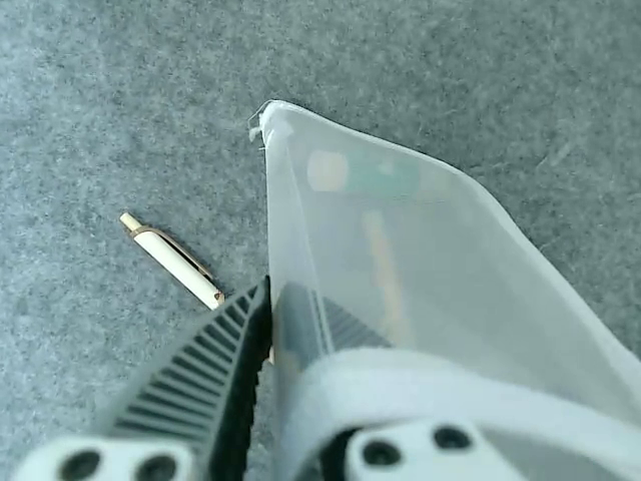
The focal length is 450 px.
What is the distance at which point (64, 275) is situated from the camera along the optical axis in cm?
24.6

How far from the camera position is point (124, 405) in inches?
2.46

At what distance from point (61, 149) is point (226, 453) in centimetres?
23.7

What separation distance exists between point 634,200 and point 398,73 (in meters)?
0.163

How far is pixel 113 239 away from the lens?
9.79 inches

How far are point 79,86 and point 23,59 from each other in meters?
0.033

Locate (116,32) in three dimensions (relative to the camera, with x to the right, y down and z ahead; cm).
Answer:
(-11.1, -11.6, 24.8)

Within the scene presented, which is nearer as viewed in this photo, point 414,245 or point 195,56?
point 414,245

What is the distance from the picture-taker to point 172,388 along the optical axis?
0.217 feet

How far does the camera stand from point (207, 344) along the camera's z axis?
0.078 meters

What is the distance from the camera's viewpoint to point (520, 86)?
0.877ft

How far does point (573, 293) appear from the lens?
0.883ft

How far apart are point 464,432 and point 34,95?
27.5cm

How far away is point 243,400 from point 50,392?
0.226 m

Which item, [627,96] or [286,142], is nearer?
[286,142]

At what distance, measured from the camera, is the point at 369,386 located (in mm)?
65

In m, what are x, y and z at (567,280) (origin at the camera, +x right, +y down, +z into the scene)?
(0.147, 0.021, 0.270)

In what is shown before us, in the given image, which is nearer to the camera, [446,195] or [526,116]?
[446,195]

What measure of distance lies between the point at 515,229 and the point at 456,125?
7.0 cm

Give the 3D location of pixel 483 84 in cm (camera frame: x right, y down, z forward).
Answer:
(9.6, -9.4, 26.6)

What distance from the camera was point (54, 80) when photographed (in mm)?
245
